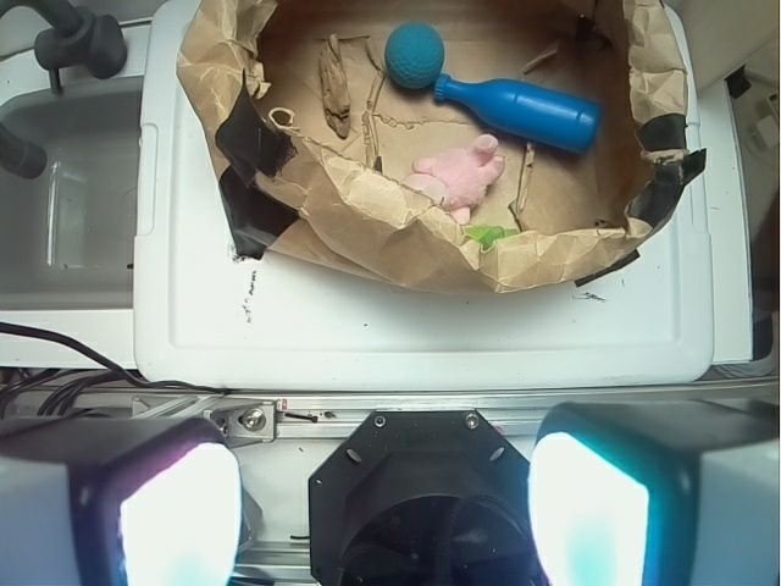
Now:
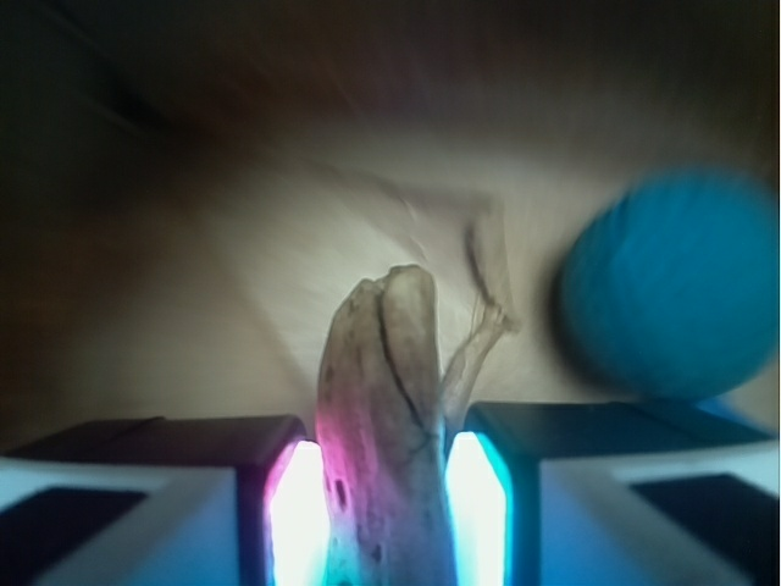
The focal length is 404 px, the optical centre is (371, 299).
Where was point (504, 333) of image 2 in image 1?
[372, 69]
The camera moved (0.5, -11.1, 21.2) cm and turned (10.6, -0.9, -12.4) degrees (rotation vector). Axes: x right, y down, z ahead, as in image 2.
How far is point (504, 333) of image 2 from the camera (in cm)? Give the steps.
In image 1: (372, 69)
Lens distortion: small
With the camera's turn undone = (372, 69) rotated by (-10.6, 0.9, 12.4) degrees = (416, 164)
Parallax in y = 164 − 333 = -169 px
Pixels from centre = 164 − 299 = -135 px
Depth = (focal length × move down − pixels from centre × move ahead) / parallax = (404 × (-11.1) − (-135) × 21.2) / (-169) = (-4484.4 − (-2862)) / (-169) = -1622.4 / (-169) = 9.6 cm
